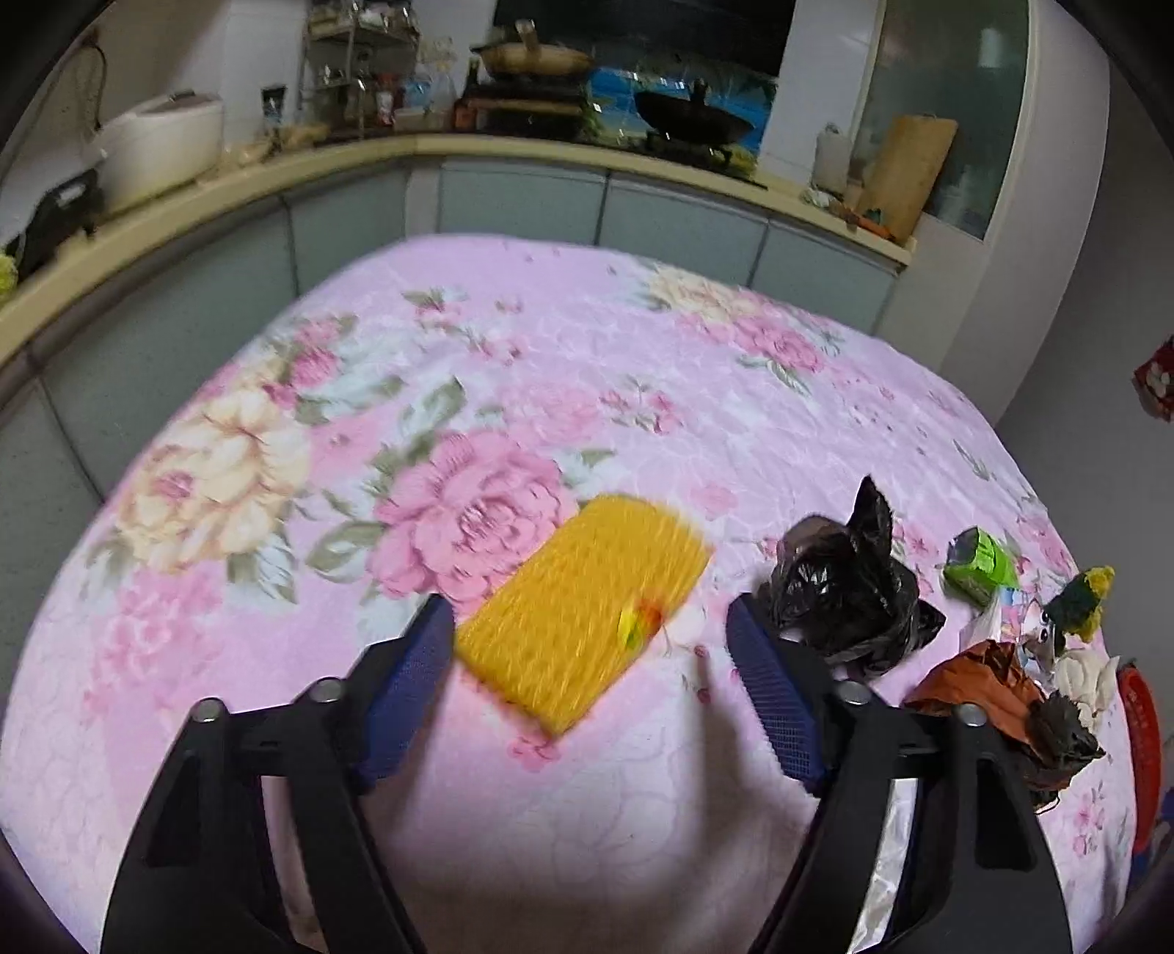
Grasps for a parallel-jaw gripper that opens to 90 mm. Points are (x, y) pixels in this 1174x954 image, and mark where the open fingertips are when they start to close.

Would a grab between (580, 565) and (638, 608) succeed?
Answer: No

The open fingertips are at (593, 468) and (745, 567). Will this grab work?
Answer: No

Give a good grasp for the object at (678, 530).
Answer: [[510, 544], [672, 672]]

